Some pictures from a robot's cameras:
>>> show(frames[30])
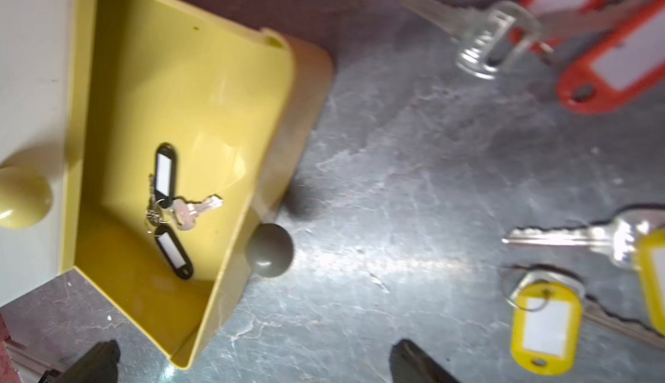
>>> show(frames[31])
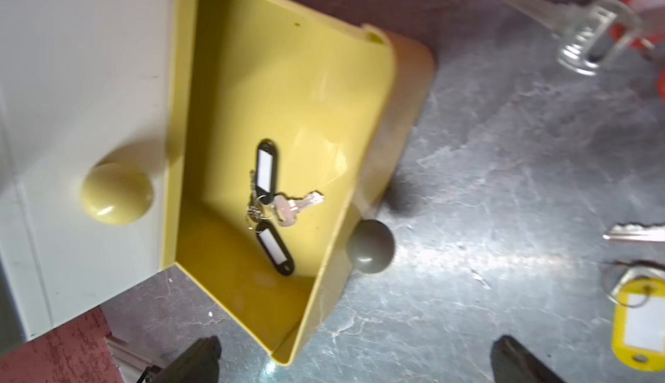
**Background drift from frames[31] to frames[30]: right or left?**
left

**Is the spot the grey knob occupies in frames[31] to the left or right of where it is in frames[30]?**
right

